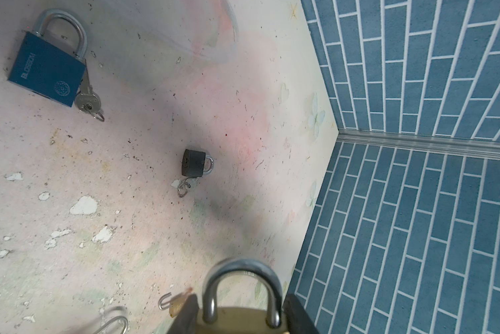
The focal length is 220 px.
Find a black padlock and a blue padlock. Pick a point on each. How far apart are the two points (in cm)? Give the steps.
Black padlock: pixel (194, 159), depth ≈ 28.7 cm
Blue padlock: pixel (47, 71), depth ≈ 16.4 cm
Difference in the image plane ≈ 9.7 cm
Depth difference = 28.7 - 16.4 = 12.3 cm
Distance = √(difference in the image plane² + depth difference²) = √(9.7² + 12.3²) = 15.7 cm
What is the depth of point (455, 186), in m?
0.614
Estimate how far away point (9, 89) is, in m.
0.160
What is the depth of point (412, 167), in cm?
68.3
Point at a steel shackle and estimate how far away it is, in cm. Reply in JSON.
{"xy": [232, 266], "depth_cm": 8.5}
